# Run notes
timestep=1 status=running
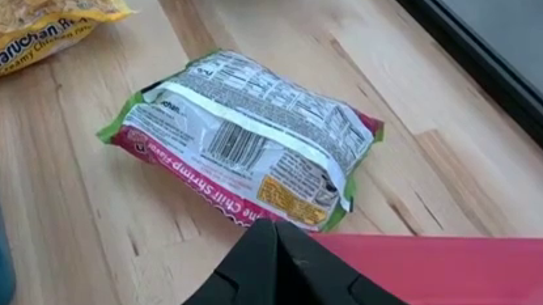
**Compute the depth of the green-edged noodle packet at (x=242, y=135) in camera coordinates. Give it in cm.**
24.1 centimeters

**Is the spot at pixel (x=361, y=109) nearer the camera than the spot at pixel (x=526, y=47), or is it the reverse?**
The spot at pixel (x=361, y=109)

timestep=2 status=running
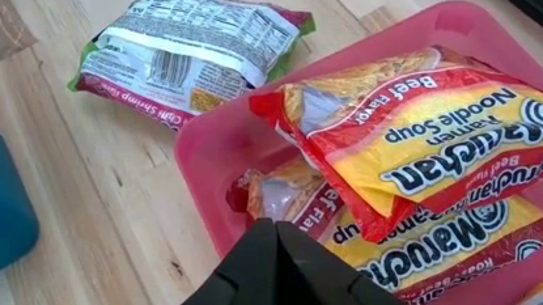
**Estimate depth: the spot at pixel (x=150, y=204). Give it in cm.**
27.9 centimeters

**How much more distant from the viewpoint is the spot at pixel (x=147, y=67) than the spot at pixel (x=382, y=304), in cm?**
21.9 centimeters

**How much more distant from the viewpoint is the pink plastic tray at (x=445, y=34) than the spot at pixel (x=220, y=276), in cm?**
18.2 centimeters

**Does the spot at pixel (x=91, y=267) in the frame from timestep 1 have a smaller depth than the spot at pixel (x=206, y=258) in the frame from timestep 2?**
Yes

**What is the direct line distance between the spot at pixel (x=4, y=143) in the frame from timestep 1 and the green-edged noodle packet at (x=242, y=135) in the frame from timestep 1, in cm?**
14.8 centimeters

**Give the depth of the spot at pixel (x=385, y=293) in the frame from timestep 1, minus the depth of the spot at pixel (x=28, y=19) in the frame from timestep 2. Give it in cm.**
-29.0 centimeters

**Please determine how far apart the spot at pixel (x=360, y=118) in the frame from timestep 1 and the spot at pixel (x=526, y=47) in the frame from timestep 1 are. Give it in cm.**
223.5 centimeters

